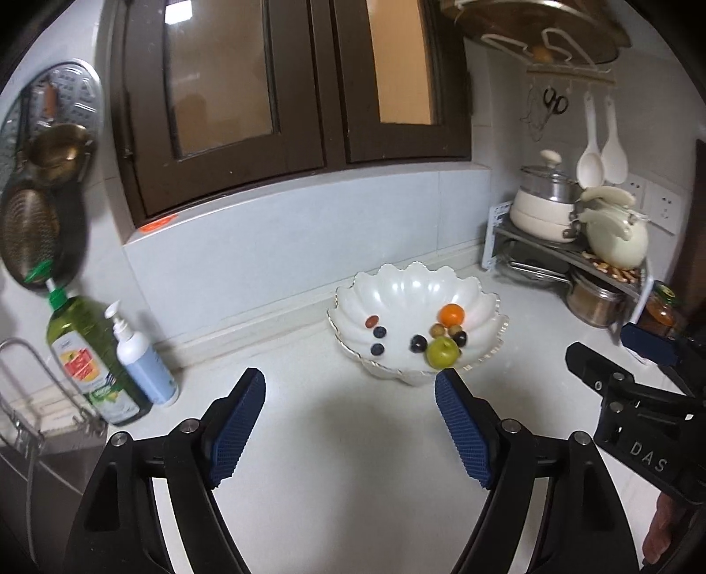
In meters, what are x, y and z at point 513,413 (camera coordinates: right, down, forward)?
(0.227, 0.157, 0.304)

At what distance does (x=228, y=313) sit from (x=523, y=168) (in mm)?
661

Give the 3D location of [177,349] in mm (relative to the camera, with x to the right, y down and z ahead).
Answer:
(-312, 89, 412)

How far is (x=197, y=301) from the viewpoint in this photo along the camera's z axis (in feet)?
1.327

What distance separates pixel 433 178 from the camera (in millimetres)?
494

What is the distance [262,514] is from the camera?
226 millimetres

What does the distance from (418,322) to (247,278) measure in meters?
0.307

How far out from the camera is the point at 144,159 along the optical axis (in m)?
0.304

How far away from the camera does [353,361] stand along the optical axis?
424 millimetres

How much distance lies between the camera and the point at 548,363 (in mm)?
361

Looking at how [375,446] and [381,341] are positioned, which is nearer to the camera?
[375,446]

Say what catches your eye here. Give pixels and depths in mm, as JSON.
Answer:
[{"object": "white scalloped bowl", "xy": [399, 287], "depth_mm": 525}, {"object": "counter", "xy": [344, 441], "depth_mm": 309}, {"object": "green apple", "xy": [441, 352], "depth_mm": 359}]

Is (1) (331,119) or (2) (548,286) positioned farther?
(2) (548,286)

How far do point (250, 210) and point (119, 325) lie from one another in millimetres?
265

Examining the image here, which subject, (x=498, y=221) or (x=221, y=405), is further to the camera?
(x=498, y=221)

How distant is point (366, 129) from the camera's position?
0.449m

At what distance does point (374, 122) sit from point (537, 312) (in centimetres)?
50.9

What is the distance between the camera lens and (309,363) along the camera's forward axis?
42.8cm
